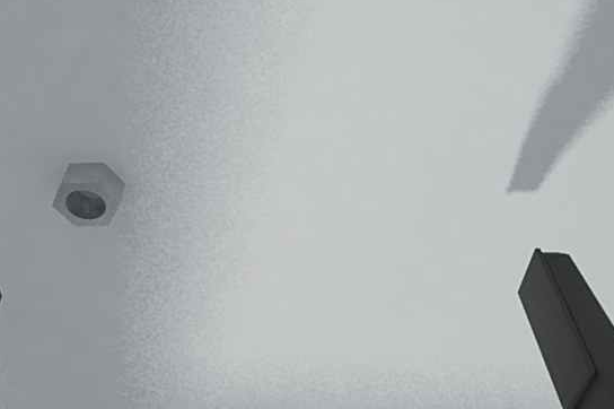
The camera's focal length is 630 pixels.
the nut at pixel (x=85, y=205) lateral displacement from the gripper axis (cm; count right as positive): -4.0
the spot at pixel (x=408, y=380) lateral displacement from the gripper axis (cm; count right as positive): 4.3
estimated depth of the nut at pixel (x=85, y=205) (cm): 14.1
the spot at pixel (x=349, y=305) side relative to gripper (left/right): right
